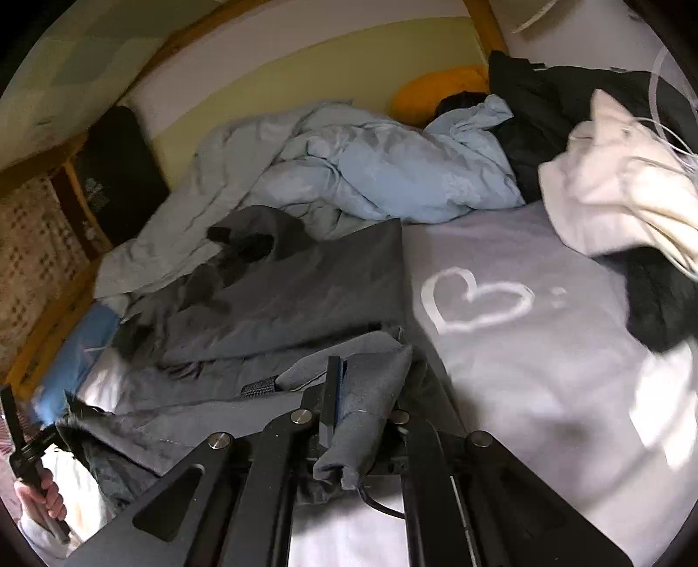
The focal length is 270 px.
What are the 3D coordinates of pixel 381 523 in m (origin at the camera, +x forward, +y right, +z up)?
(0.139, 0.024, -0.164)

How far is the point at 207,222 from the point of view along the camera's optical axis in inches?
26.13

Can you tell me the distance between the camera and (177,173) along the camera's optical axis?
2.965 ft

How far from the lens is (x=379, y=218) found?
20.72 inches

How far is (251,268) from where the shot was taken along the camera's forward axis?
500 mm

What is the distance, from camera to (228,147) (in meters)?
0.622

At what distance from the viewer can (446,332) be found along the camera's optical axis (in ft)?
0.887

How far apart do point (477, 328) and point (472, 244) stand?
164 mm

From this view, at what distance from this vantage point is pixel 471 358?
0.750ft

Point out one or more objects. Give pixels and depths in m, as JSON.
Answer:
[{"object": "bed", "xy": [523, 349], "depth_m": 0.209}]

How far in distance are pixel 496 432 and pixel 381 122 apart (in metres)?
0.661

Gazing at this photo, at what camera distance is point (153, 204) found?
922mm

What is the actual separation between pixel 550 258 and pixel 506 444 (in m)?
0.252

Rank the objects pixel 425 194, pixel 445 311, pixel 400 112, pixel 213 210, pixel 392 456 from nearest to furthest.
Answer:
pixel 392 456, pixel 445 311, pixel 425 194, pixel 213 210, pixel 400 112

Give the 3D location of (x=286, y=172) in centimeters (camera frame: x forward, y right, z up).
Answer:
(59.3, -14.9, 29.7)

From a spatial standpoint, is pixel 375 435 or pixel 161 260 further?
pixel 161 260

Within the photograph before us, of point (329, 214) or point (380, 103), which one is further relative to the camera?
point (380, 103)

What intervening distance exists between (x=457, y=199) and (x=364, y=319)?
0.906 feet
